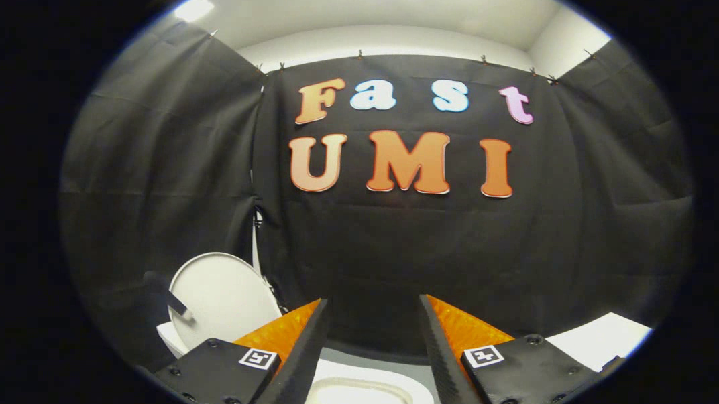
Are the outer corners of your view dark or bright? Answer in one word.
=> Dark
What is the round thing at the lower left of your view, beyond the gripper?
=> It is a white, flat, rounded object that looks like a lid or disc.
How far is the black cloth booth wall seen at (410,251) from where the picture was taken? I need it in centimeters.
=> approx. 104.8 centimeters
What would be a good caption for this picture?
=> A robot gripper in front of a black cloth backdrop decorated with colourful letters.
